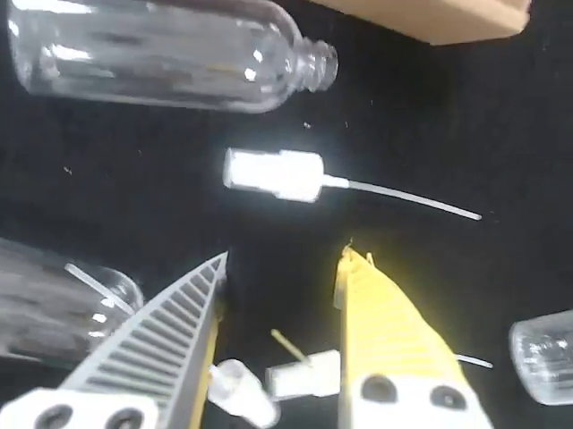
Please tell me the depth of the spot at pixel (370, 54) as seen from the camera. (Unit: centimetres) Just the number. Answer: 20.5
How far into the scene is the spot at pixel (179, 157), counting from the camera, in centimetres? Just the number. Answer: 18.7
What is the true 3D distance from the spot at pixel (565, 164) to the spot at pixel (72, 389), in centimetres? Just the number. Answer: 29.8
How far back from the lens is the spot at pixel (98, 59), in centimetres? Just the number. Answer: 14.3
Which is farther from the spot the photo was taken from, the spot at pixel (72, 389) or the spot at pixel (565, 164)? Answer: spot at pixel (565, 164)
